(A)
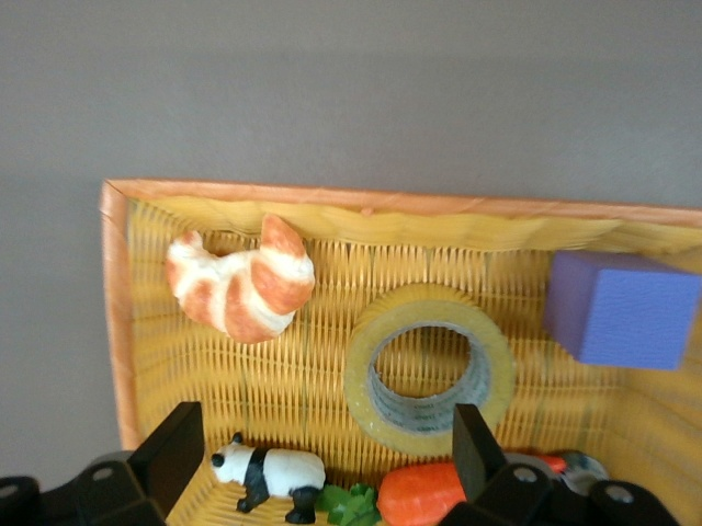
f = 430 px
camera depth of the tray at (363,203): 25 centimeters
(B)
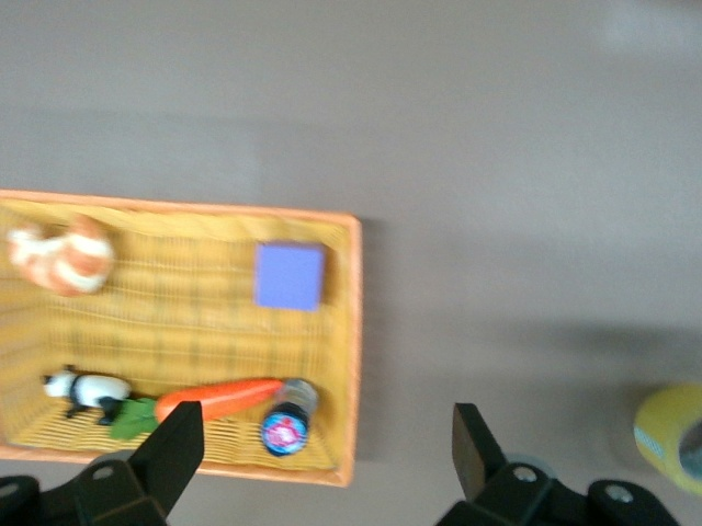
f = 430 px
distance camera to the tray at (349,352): 43 centimeters
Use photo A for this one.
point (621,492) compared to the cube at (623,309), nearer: Point (621,492)
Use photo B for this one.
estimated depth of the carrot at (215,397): 47 centimeters
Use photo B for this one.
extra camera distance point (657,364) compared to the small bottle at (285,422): 8 centimeters
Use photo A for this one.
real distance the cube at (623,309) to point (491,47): 19 centimeters
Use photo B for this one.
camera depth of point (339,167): 47 centimeters
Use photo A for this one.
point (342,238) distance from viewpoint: 31 centimeters
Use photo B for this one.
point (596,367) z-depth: 49 centimeters
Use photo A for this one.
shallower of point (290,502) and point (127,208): Point (127,208)
